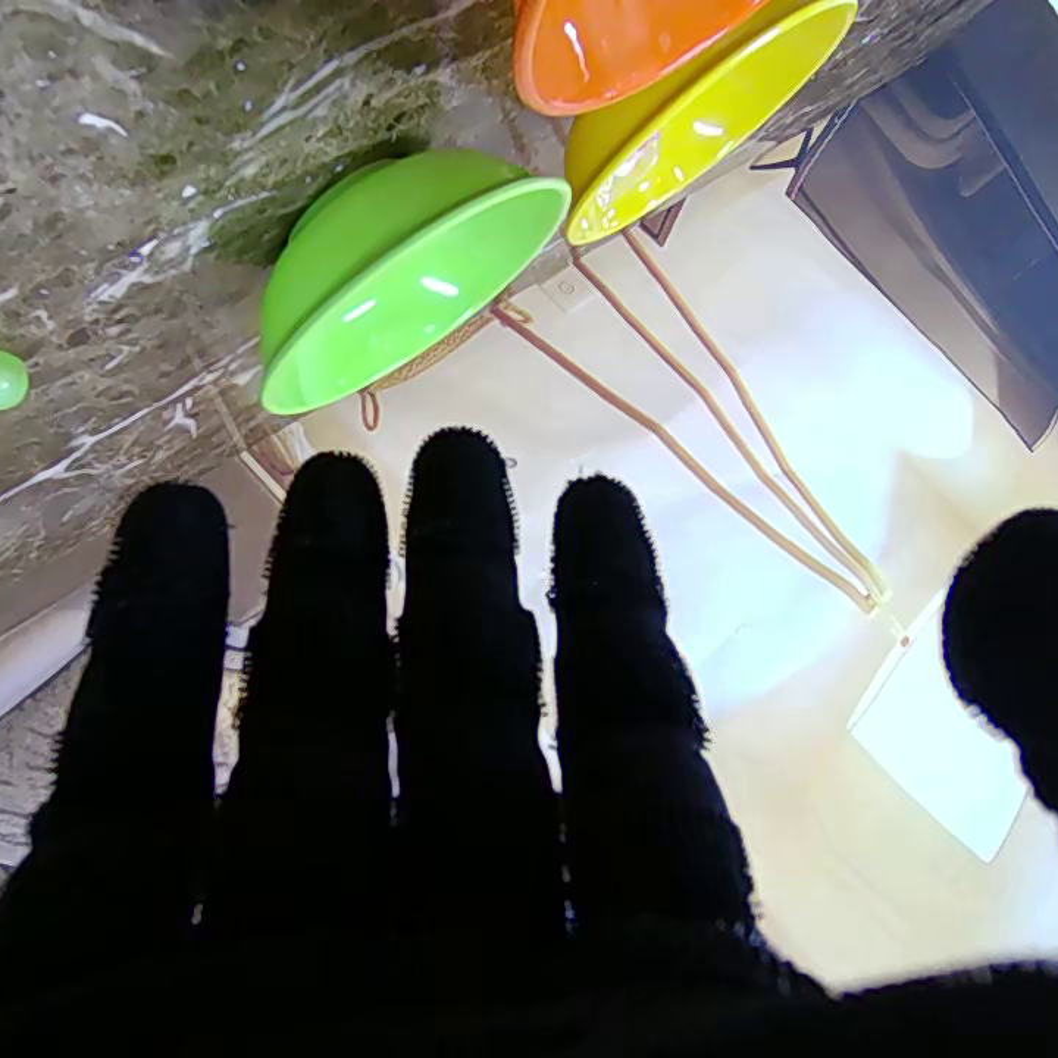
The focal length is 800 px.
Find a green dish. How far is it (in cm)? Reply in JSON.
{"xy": [418, 237], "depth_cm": 26.3}
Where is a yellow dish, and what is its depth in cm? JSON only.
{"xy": [628, 152], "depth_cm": 31.8}
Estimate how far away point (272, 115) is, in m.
0.236
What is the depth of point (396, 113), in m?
0.279
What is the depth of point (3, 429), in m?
0.319
